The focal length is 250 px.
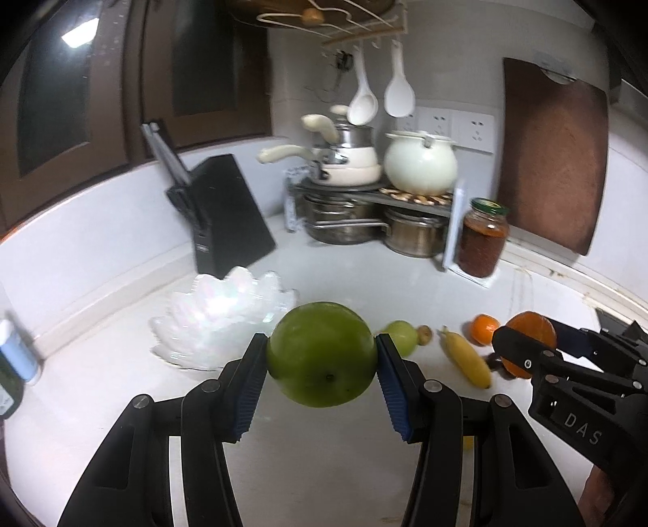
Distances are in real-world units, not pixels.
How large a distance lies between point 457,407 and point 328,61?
69.9 centimetres

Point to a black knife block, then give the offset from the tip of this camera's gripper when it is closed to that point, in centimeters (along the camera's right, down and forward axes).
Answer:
(227, 211), offset (-16.9, -14.9, 28.4)

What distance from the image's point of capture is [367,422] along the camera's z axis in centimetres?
22.1

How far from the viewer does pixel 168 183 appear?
399 millimetres

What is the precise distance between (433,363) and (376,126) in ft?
1.914

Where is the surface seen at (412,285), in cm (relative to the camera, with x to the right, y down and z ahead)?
(16.4, 1.8, 42.5)

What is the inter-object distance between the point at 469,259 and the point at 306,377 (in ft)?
1.482

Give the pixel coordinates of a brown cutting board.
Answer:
(555, 154)

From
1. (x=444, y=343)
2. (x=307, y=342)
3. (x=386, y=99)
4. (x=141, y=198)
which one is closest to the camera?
(x=307, y=342)

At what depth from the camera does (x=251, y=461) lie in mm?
185

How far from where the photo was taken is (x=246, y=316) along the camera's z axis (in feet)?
1.149

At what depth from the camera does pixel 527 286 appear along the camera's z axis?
1.287 ft

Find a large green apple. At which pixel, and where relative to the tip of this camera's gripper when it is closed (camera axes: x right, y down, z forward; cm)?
[322,354], offset (0.1, -0.4, -3.8)

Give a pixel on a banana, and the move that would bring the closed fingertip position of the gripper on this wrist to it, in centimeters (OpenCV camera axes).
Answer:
[465, 358], offset (17.5, 6.6, 12.1)

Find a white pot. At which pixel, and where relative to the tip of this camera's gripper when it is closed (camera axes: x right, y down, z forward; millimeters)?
[419,164], offset (186, -243, 281)

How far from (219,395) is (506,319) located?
429 mm

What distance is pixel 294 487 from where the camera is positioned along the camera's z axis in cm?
16.3

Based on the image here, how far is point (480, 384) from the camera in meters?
0.227

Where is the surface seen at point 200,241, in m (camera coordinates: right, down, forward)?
(-0.230, -0.064, 0.431)

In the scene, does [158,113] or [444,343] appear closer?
[444,343]

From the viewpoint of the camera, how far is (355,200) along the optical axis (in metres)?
0.509

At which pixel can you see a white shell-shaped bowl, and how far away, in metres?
(218, 320), 0.345 metres

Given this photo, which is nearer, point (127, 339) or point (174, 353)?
point (174, 353)
